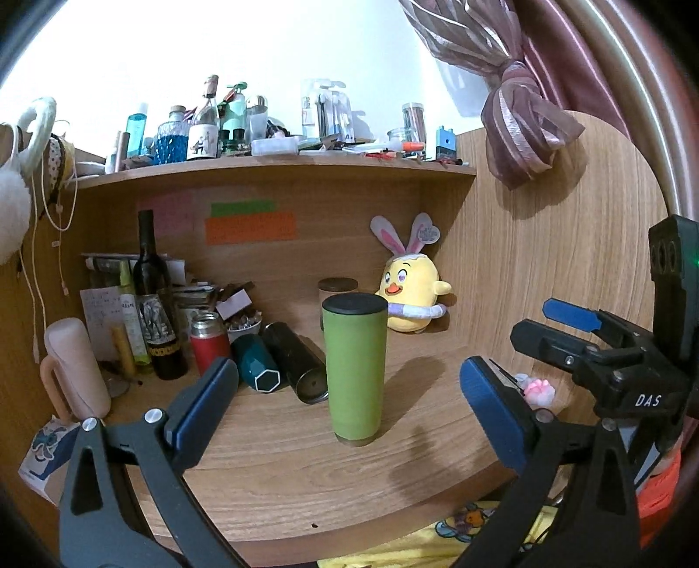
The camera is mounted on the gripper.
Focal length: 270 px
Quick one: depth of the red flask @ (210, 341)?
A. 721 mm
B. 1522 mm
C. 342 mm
C
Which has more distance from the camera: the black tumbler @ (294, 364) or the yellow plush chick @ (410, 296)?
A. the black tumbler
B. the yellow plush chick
B
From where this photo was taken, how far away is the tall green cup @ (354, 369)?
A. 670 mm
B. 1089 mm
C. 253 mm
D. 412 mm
C
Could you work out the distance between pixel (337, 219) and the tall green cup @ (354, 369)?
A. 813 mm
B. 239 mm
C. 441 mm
C
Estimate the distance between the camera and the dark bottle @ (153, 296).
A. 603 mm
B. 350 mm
B
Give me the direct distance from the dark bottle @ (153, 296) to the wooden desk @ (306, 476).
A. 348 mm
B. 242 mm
A
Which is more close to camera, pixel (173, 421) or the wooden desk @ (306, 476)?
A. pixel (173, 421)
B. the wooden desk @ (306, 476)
A
